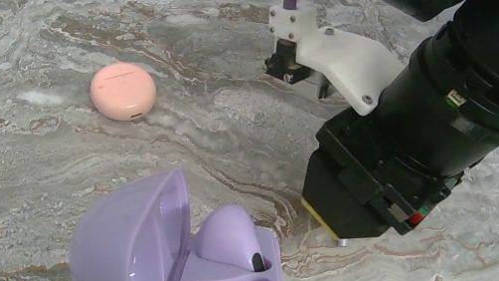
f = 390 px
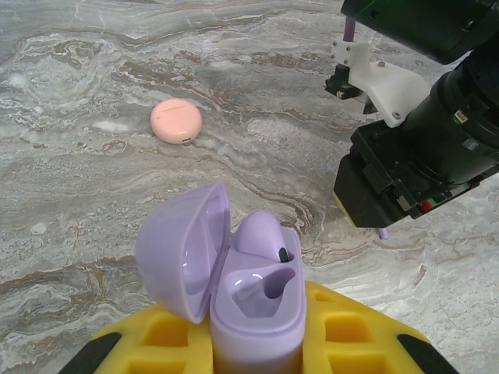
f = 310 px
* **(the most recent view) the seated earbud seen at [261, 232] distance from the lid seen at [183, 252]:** 0.022 m
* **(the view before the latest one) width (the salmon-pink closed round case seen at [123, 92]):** 0.049 m
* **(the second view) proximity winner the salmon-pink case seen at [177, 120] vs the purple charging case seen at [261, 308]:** the purple charging case
